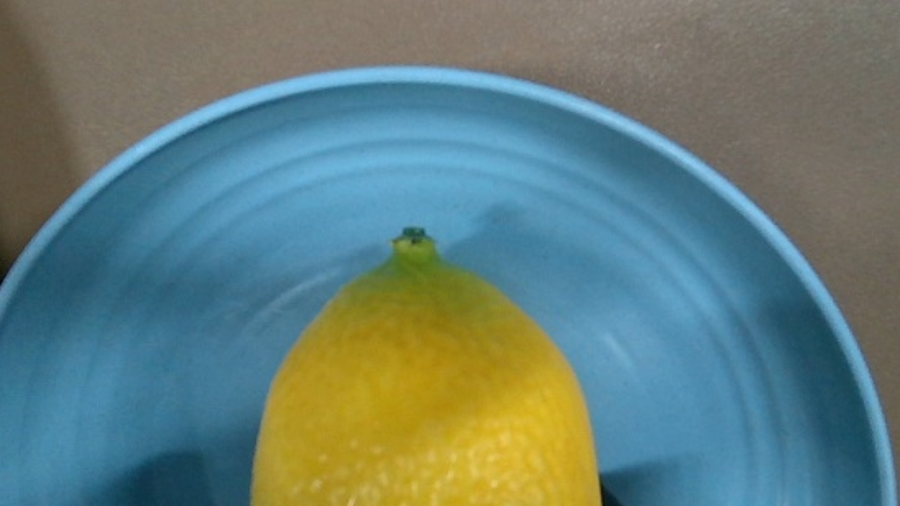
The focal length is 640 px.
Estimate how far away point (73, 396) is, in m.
0.137
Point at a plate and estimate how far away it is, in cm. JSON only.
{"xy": [143, 321], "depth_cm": 13.8}
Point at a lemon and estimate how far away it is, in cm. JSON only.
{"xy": [424, 488], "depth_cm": 8.9}
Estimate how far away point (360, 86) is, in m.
0.117
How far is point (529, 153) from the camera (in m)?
0.125
